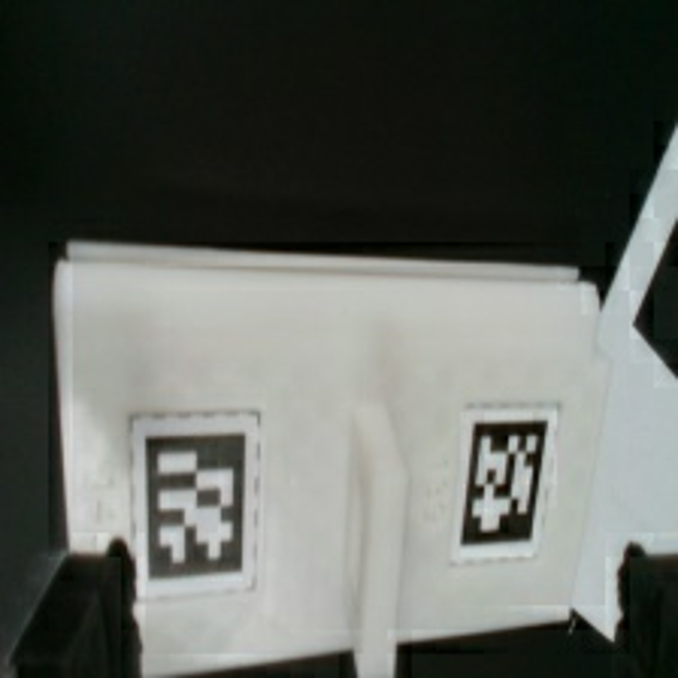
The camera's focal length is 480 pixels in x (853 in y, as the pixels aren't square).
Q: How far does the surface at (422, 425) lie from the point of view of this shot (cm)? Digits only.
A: 11.3
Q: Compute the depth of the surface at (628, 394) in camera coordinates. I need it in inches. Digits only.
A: 5.5
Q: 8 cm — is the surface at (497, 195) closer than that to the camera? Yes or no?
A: no
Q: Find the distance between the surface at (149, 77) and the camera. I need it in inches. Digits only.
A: 3.8
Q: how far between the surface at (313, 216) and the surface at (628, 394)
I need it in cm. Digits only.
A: 9.7
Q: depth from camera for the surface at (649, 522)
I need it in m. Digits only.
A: 0.151
